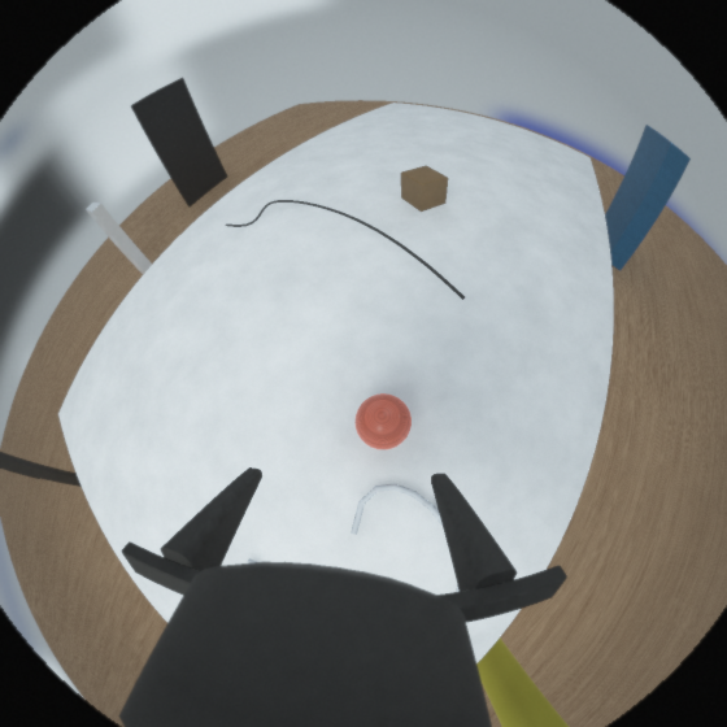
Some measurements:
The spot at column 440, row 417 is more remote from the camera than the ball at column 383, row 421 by 1.4 inches.
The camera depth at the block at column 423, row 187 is 10.7 inches.
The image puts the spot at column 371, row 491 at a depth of 7.2 inches.
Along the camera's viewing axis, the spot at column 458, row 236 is 11.1 inches out.
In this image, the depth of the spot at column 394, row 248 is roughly 11.1 inches.
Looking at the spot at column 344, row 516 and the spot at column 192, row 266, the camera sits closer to the spot at column 344, row 516.
